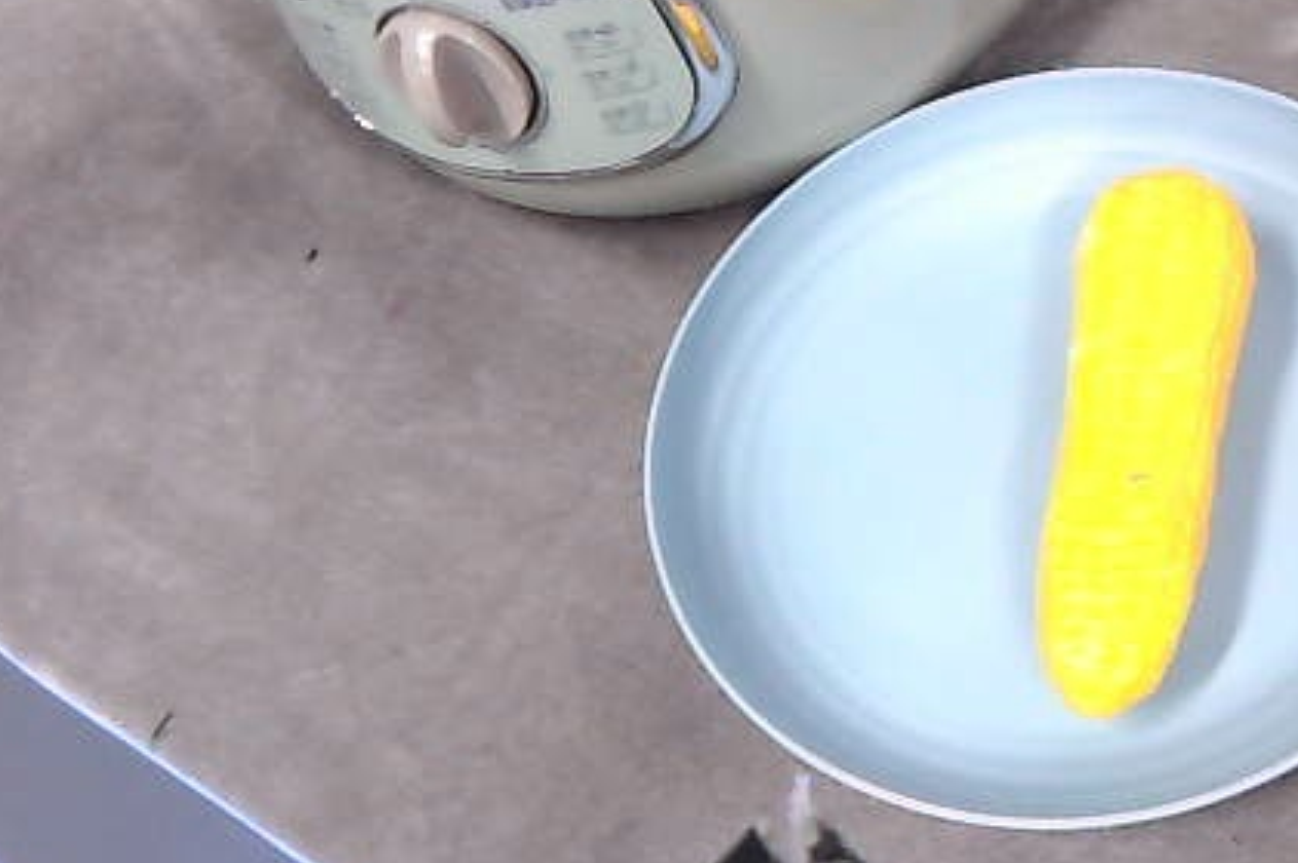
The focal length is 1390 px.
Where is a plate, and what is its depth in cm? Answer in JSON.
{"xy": [861, 386], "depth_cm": 36.5}
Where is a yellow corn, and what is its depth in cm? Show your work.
Pixel: (1170, 248)
Edges: (1065, 430), (1217, 456)
Apparent size = √((1217 - 1065)² + (456 - 430)²) = 154 px
Real size ≈ 3.3 cm
Depth = focal length × real size / apparent size = 1390 × 3.3 / 154 = 29.8 cm
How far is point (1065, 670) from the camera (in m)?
0.29
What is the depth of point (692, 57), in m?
0.33
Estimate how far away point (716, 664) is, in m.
0.32
